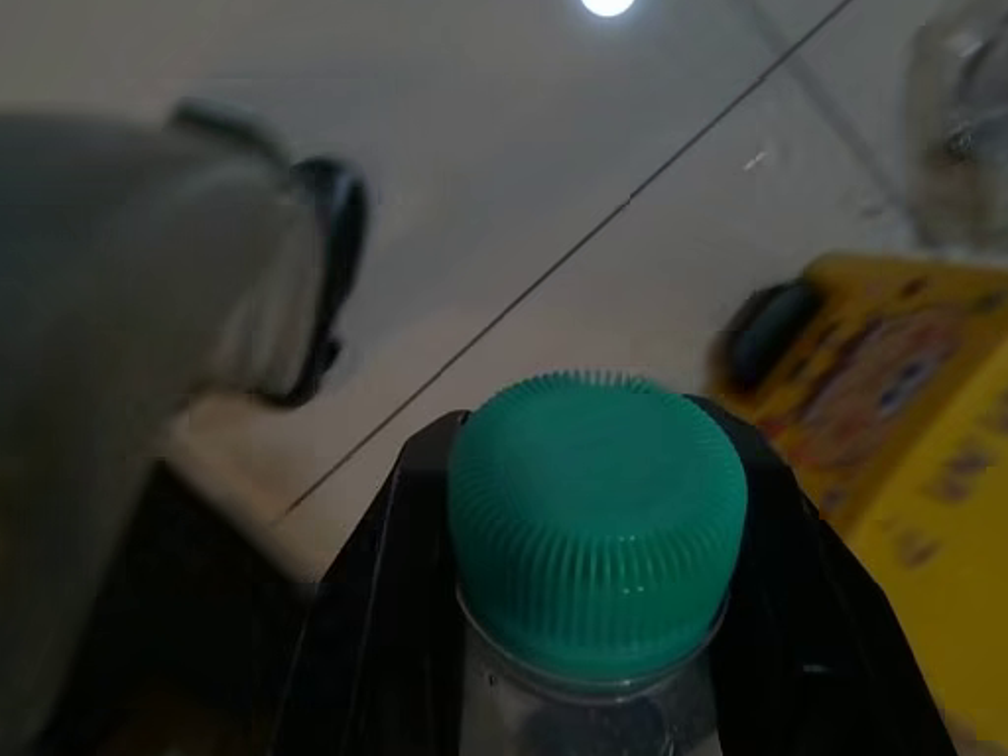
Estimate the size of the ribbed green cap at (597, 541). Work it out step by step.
Actual span ≈ 2.7 cm
Edge pixels: (597, 377), (597, 680)
Span in pixels = 680 − 377 = 303 px
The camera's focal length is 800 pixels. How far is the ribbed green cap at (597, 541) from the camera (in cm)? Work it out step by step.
Distance = focal length × actual span / span in pixels = 800 × 2.7 / 303 = 7.1 cm
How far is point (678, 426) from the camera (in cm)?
7.5
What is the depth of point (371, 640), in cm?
6.4
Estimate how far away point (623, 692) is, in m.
0.07
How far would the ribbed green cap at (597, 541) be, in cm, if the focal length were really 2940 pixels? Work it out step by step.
Distance = focal length × actual span / span in pixels = 2940 × 2.7 / 303 = 26.2 cm
